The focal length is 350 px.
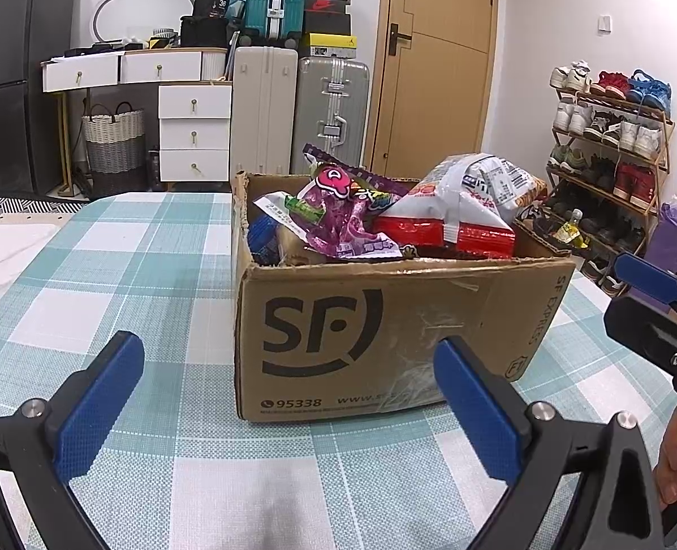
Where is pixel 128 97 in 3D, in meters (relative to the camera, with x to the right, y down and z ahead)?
(-1.205, -1.019, 1.560)

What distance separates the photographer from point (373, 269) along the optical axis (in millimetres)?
145

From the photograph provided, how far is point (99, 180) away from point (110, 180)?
6.4 centimetres

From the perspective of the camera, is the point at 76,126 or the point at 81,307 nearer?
the point at 81,307

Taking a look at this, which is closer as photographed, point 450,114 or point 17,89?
point 17,89

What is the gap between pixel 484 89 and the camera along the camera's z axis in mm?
2143

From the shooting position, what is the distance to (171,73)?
1.247 m

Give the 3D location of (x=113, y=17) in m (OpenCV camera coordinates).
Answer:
(-1.203, -1.405, 1.220)

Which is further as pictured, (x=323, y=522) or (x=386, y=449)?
(x=386, y=449)

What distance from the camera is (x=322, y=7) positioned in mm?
1371

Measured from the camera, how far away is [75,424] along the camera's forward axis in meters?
0.059

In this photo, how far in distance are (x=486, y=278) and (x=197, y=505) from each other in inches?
7.08

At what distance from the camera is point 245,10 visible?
123.4cm

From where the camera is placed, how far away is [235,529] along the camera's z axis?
128mm

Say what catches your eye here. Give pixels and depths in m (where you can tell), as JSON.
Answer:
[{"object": "shoe rack", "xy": [608, 141]}, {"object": "dark fridge", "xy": [14, 67], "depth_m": 0.889}, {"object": "wooden door", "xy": [434, 32], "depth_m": 1.833}, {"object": "purple bag", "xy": [344, 214], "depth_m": 0.193}, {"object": "red pack", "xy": [444, 231], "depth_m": 0.193}, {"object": "box", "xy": [388, 332], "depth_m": 0.163}]

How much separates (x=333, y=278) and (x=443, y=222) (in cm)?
8.8

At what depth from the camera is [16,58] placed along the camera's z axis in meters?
0.867

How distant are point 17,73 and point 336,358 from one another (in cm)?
195.8
